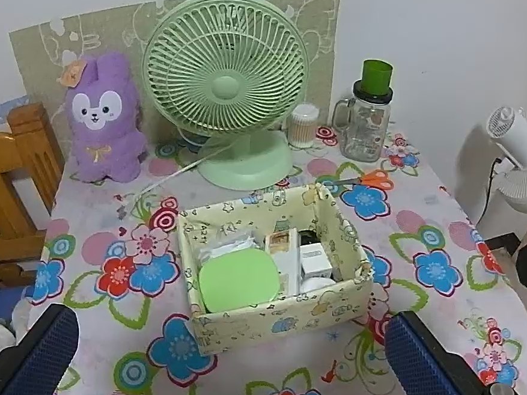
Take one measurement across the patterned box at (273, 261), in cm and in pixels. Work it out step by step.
True size ≈ 17.4 cm
Endpoints: (258, 194), (290, 333)
Apparent size = √((290 - 258)² + (333 - 194)²) = 143 px
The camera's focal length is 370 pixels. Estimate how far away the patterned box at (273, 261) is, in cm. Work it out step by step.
Depth = focal length × true size / apparent size = 370 × 17.4 / 143 = 45.0 cm
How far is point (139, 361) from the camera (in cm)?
40.7
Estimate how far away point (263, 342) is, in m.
0.42
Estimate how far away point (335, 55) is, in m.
0.66
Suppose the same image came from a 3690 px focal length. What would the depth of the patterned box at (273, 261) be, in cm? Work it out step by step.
Depth = focal length × true size / apparent size = 3690 × 17.4 / 143 = 449.0 cm
